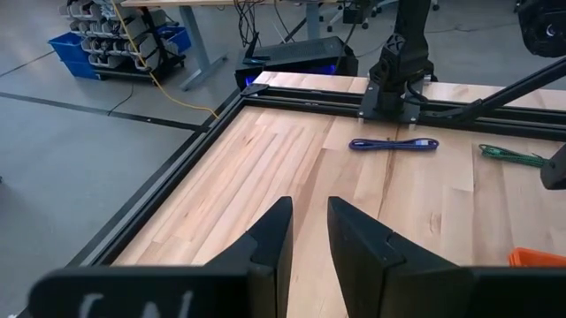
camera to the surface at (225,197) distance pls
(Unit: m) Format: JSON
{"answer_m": 0.54}
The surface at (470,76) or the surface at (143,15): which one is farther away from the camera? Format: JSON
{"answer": "surface at (143,15)"}
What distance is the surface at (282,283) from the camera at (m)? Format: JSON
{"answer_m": 0.07}
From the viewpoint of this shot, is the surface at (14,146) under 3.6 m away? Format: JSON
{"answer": true}
